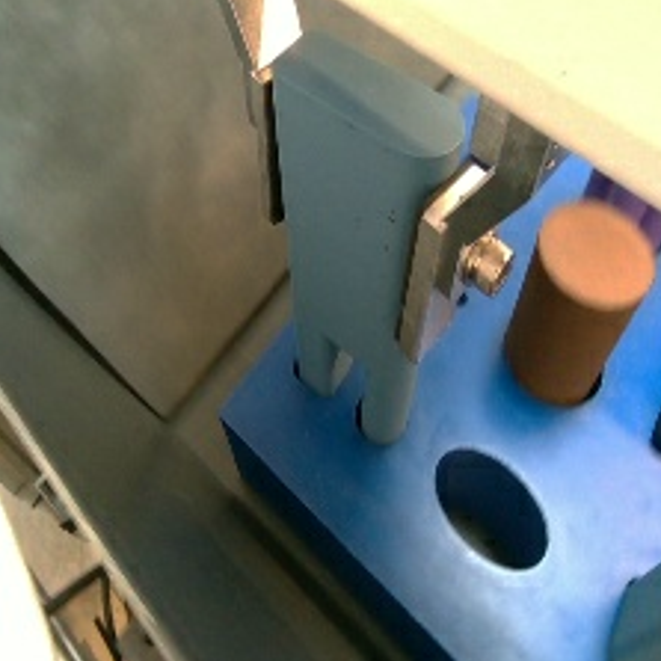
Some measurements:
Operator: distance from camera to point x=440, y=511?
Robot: 18.3 cm
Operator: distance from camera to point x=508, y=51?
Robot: 6.7 cm
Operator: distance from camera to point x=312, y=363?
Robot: 19.5 cm
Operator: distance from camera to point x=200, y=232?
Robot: 27.9 cm
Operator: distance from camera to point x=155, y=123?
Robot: 26.6 cm
